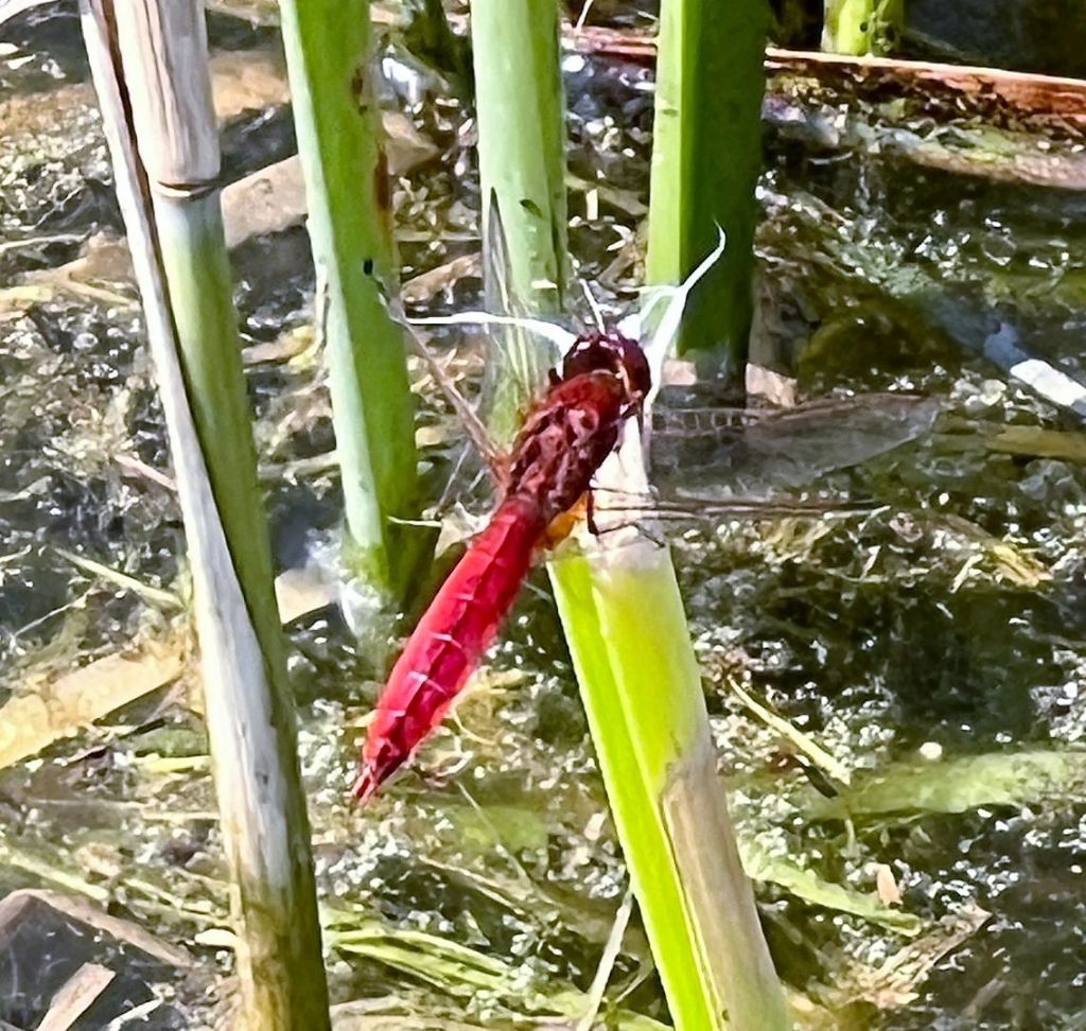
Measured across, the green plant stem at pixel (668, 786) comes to 0.8 centimetres.
